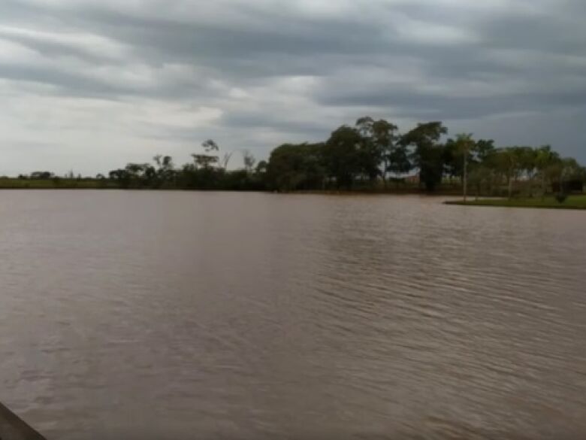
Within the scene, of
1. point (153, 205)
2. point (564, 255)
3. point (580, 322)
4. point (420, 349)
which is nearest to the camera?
point (420, 349)

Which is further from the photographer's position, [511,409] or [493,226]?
[493,226]

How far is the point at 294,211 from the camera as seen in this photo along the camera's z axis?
137 ft

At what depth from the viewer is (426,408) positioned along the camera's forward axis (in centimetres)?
557

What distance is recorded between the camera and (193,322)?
8.64 m

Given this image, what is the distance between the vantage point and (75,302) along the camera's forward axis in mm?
9875

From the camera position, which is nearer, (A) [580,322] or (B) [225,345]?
(B) [225,345]

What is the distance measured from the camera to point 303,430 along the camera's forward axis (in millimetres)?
5071

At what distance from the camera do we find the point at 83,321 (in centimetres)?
854

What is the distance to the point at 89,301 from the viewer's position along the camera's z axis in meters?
9.92

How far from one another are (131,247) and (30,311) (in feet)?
29.8

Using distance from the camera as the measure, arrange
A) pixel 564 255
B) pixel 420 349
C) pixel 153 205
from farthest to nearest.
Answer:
pixel 153 205
pixel 564 255
pixel 420 349

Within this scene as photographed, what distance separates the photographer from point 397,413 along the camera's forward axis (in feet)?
17.9

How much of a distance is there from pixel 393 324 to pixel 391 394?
2816 millimetres

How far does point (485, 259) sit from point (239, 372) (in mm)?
11888

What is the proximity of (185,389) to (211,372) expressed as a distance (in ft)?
1.86

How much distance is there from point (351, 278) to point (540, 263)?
19.7ft

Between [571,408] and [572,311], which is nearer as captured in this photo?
[571,408]

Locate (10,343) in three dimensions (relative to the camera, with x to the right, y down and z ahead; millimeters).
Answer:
(-3278, 1428, 7372)

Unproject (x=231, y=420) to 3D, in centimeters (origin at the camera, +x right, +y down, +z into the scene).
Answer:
(-51, 165, 524)

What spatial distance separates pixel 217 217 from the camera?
112 ft

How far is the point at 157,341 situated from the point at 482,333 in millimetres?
4154

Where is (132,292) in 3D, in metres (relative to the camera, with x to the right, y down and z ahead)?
(-2.72, 1.24, 10.80)
